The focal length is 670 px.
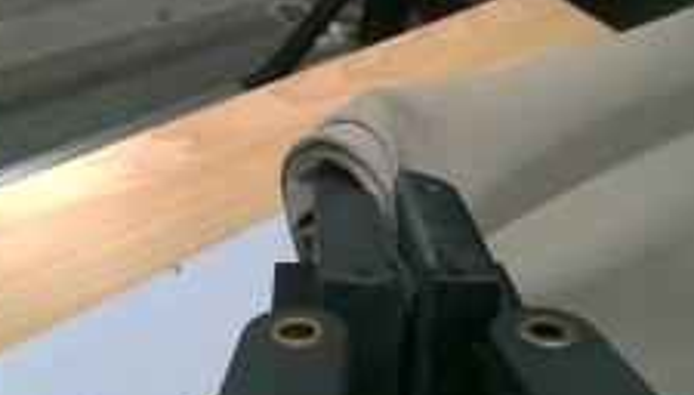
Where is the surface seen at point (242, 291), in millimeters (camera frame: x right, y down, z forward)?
(-44, 40, 279)

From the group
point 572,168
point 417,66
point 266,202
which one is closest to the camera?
point 572,168

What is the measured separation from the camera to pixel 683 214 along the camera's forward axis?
0.163 m

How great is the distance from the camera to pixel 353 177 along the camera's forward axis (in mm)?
105

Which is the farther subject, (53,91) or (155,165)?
(53,91)

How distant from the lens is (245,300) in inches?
10.87

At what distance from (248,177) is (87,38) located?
1347 millimetres

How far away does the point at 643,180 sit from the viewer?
0.526 feet

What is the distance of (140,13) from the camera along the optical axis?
1625 mm

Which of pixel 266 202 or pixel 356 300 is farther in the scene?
pixel 266 202

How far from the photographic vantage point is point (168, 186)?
0.340 m

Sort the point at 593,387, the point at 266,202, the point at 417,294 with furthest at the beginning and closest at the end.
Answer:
the point at 266,202 → the point at 417,294 → the point at 593,387

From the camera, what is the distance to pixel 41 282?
0.288 meters

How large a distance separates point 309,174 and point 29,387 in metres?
0.181

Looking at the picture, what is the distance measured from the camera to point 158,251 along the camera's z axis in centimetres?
31.1

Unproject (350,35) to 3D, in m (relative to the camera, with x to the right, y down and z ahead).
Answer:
(0.006, -0.394, 1.650)

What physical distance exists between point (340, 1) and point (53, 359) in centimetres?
129.6

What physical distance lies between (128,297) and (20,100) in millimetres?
1259

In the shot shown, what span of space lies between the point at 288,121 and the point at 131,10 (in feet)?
4.588

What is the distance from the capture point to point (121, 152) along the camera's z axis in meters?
0.352

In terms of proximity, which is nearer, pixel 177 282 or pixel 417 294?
pixel 417 294

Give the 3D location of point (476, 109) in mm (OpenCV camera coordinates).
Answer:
(25, -17, 130)
